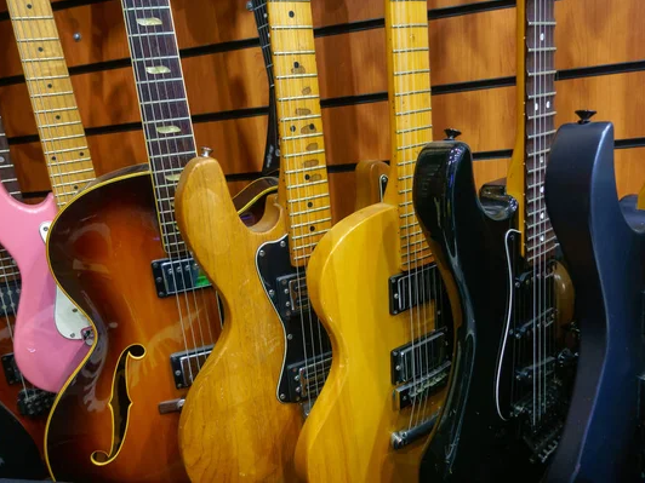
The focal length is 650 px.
Next, the distance between the f-hole at [119, 406] and the pink guitar at [39, 287]. [inches] Tell me briefly.
approx 8.0 inches
Figure out the length of the f-hole at [119, 406]. [inches] Tell me briefly.
close to 5.7 inches
How far into the scene is the f-hole at [119, 406], counting from the camera (inches)? Tell me briefly.
30.7 inches from the camera.
